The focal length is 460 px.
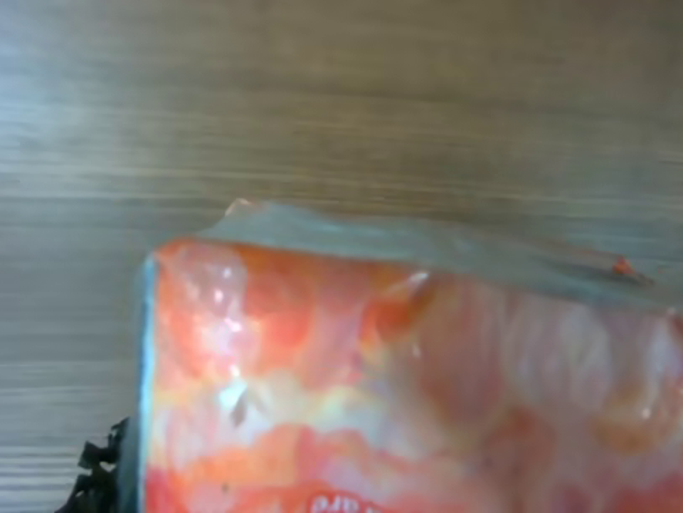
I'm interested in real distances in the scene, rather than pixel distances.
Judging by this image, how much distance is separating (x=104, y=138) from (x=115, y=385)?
0.12m

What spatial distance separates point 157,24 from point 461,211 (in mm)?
166

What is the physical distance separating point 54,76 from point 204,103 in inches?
2.53

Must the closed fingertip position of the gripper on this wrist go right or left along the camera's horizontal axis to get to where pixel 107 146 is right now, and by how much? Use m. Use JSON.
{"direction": "left", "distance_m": 0.115}

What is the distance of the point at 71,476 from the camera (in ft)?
0.80

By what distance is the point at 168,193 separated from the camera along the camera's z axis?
22.5cm

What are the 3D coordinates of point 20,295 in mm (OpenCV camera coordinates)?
(-149, 18, 230)

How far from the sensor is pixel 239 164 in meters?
0.23

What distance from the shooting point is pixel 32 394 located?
0.24 m

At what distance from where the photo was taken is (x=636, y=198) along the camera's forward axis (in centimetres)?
23.5

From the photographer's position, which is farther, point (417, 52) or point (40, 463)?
point (40, 463)

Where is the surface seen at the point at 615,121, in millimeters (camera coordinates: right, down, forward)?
(144, -71, 229)

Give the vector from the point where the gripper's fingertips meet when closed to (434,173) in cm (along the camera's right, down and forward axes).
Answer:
(3.9, -7.6, 13.4)

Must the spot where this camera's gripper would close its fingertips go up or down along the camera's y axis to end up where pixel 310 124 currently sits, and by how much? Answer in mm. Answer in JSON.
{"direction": "up", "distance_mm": 97}

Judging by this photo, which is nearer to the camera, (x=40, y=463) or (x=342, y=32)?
(x=342, y=32)

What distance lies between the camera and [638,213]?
9.29 inches

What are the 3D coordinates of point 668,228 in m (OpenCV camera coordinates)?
(0.181, -0.015, 0.238)

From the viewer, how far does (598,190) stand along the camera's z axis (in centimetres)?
23.3

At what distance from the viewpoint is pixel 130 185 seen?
0.22 meters

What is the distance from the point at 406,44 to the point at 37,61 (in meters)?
0.17

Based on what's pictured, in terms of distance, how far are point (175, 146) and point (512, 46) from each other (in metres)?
0.17

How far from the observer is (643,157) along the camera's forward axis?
0.23 metres

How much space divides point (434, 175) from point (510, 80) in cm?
6.1

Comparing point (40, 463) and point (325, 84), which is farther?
point (40, 463)

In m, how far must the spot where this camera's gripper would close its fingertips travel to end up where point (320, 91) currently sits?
0.17
